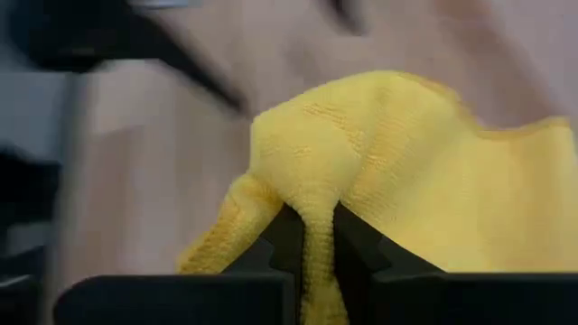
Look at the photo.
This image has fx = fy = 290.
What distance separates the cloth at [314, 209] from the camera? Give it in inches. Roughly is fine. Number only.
3
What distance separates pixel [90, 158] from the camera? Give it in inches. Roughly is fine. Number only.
9
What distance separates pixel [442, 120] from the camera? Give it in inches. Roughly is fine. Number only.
5
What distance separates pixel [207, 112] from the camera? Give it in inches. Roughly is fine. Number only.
9
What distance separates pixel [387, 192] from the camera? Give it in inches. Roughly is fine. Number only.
4
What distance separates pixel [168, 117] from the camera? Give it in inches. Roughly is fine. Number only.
9
